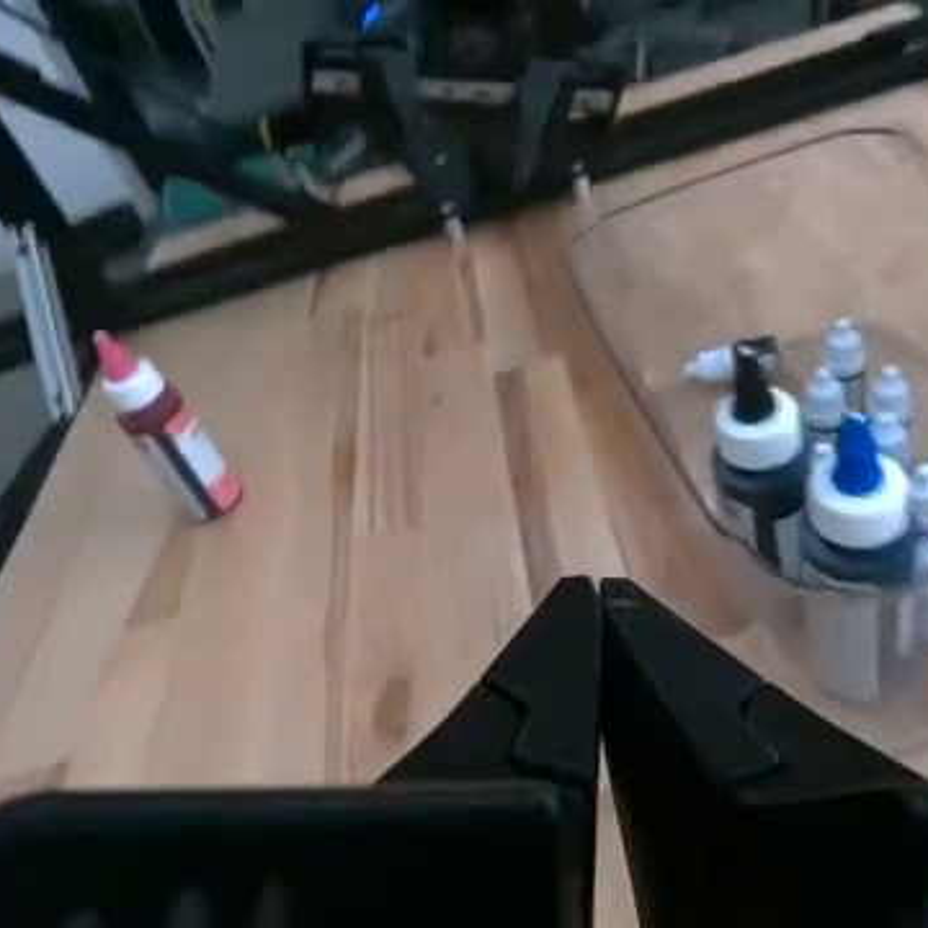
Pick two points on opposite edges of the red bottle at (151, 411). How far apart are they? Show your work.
True size ≈ 11.8 cm
Edges: (93, 336), (228, 511)
Size in pixels = √((228 - 93)² + (511 - 336)²) = 221 px
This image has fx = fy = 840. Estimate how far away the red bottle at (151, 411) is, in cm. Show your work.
Distance = focal length · true size / size in pixels = 840 · 11.8 / 221 = 44.9 cm
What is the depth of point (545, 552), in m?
0.396
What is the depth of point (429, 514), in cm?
43.7
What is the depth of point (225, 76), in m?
1.120
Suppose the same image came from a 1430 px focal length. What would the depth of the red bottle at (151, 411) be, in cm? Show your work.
Distance = focal length · true size / size in pixels = 1430 · 11.8 / 221 = 76.4 cm
